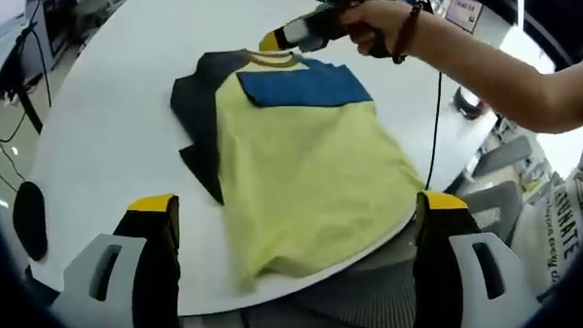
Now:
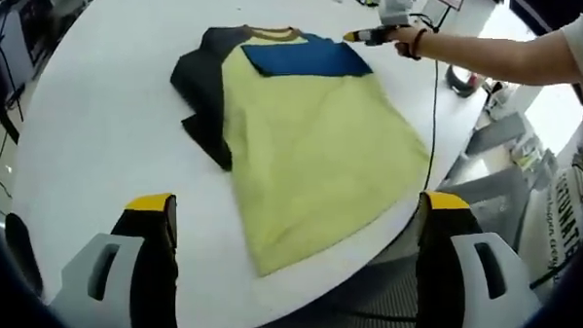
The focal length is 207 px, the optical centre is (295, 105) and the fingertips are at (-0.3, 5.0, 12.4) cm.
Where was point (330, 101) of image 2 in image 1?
[324, 132]
